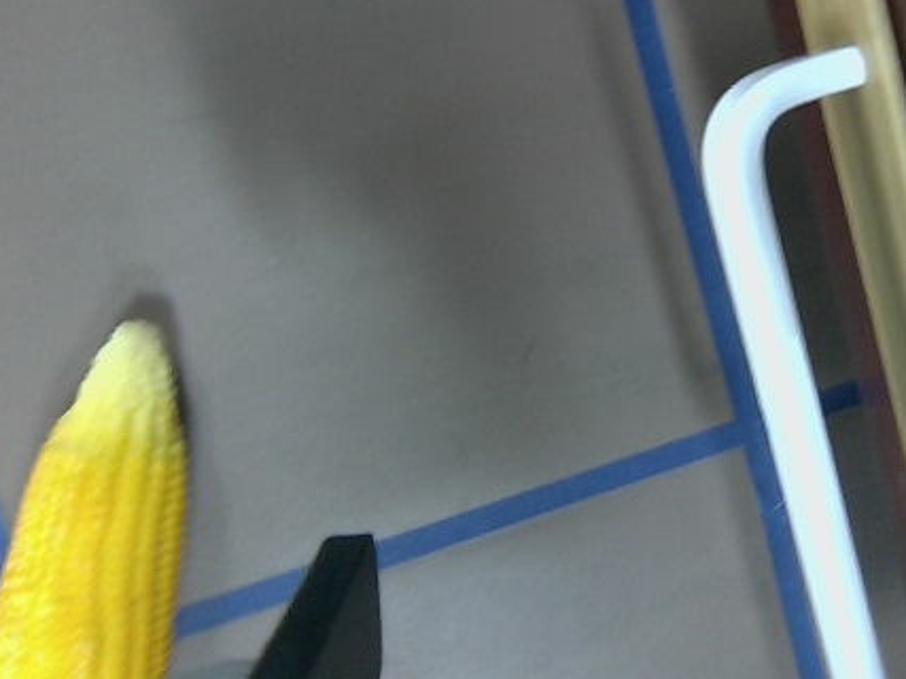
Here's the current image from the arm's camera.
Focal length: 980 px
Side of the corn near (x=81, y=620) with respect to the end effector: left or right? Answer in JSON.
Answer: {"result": "left"}
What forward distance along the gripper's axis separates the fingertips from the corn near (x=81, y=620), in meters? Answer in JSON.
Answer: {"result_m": 0.097}
